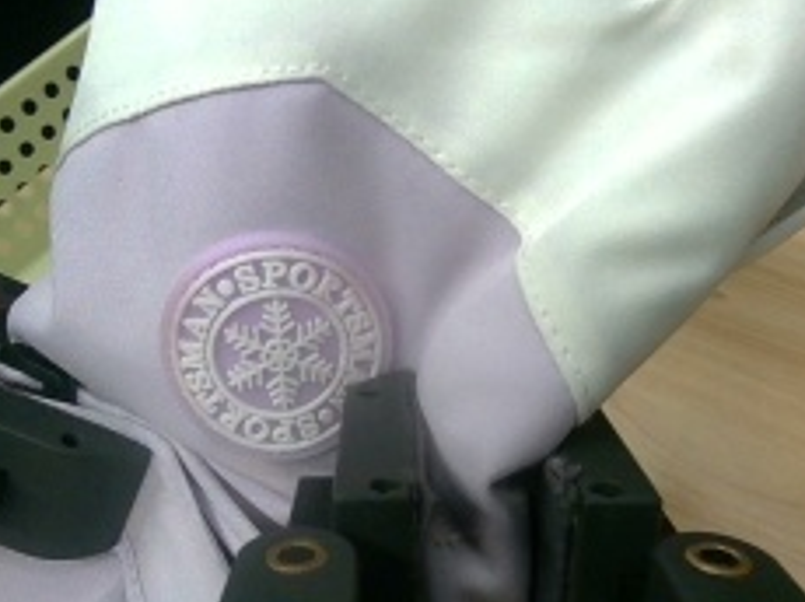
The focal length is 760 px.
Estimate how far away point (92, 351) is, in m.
0.102
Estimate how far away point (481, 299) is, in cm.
8.8
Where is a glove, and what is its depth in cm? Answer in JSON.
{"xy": [446, 183], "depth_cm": 8.6}
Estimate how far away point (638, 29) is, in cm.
7.5
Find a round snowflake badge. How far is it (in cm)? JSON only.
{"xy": [278, 337], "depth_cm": 9.4}
